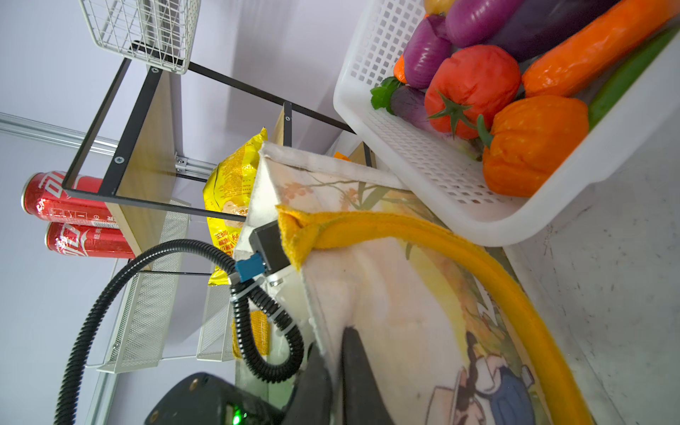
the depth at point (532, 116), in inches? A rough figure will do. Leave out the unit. 6
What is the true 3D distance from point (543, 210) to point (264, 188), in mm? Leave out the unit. 164
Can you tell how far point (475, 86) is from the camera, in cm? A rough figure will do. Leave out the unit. 20
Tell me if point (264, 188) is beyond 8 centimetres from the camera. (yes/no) Yes.
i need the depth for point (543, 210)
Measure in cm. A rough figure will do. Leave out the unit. 12
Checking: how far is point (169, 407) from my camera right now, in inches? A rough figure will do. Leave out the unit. 4
